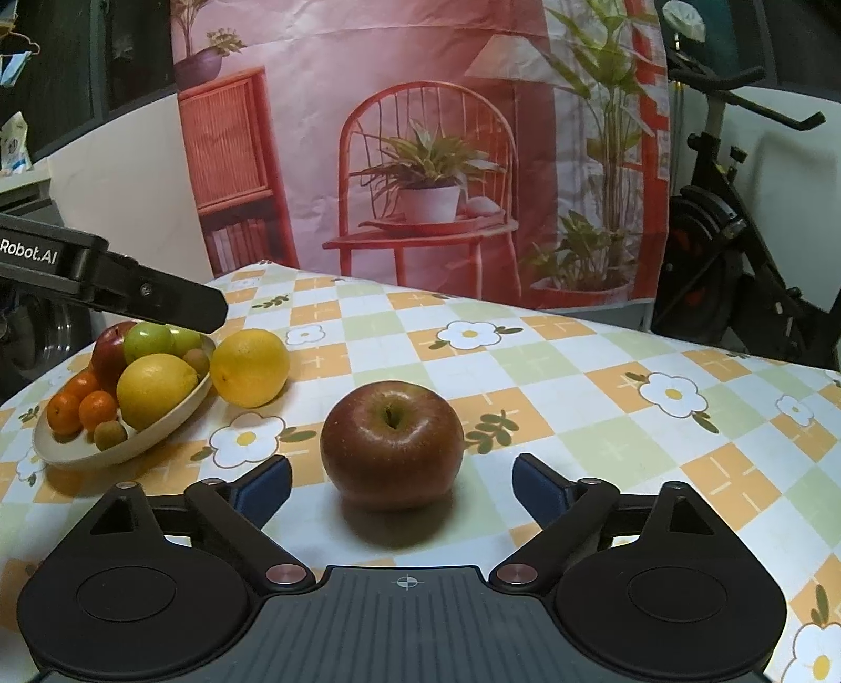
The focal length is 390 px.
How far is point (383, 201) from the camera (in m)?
0.818
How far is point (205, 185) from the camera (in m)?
0.720
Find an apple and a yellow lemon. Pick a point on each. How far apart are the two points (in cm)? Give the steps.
Apple: at (392, 440), depth ~ 16.0 cm
Yellow lemon: at (249, 366), depth ~ 24.8 cm
Offset across the image ~ 10.2 cm
Depth offset = 24.8 - 16.0 = 8.8 cm
Distance = sqrt(offset across the image**2 + depth offset**2) = sqrt(10.2**2 + 8.8**2) = 13.5 cm
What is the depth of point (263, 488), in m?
0.106
